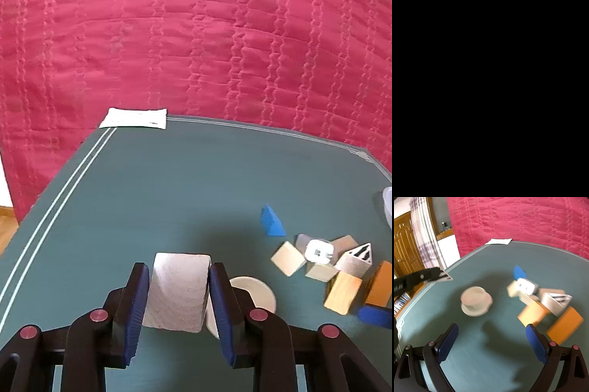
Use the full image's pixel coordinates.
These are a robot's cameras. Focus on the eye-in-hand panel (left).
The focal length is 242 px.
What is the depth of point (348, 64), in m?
0.465
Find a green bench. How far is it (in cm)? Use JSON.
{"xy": [164, 197], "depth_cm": 32.1}
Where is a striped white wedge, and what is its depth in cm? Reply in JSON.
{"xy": [359, 257], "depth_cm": 21.3}
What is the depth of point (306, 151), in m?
0.494
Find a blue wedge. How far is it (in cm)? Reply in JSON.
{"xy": [272, 221], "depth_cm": 26.3}
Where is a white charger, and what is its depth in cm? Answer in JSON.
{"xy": [319, 250], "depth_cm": 21.3}
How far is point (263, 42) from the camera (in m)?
0.472
